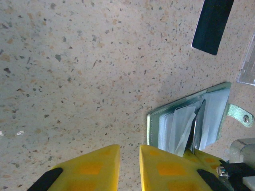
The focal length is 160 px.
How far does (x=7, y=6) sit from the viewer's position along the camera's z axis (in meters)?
0.078

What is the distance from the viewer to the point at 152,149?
0.265 feet

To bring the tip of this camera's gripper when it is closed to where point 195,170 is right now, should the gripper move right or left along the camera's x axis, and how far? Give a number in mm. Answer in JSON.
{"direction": "right", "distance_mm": 26}

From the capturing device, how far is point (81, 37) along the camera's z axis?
0.332 feet

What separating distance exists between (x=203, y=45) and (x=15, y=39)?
0.175 meters

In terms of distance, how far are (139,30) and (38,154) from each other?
0.120m

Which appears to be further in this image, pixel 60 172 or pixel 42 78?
pixel 42 78

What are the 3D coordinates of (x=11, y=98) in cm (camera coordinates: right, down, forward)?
(-6.8, 0.2, 9.1)

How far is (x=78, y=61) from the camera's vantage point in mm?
105

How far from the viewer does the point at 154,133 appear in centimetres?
16.3

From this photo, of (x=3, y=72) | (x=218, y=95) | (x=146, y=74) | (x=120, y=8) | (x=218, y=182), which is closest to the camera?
(x=218, y=182)

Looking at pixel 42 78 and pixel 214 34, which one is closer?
pixel 42 78

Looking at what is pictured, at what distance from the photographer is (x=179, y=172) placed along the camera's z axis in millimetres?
62

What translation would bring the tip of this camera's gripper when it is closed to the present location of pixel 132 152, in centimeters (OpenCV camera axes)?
(0.4, 2.6, 7.1)

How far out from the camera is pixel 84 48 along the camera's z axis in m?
0.105

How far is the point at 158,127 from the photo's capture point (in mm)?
162

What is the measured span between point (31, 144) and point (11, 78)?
4.7 centimetres

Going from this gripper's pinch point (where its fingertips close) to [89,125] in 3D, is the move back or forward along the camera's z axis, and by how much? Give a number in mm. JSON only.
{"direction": "forward", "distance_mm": 32}

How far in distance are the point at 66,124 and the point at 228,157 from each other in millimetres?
381

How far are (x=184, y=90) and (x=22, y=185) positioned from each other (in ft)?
0.572

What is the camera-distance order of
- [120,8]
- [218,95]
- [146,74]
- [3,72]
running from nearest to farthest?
[3,72] < [120,8] < [146,74] < [218,95]

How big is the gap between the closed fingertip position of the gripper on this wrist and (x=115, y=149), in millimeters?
15

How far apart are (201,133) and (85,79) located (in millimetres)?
184

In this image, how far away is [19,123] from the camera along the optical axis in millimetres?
97

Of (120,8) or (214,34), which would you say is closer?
(120,8)

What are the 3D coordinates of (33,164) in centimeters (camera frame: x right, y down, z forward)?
(-6.7, 4.9, 10.9)

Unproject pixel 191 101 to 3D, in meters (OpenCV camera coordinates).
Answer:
(0.078, 0.008, 0.191)
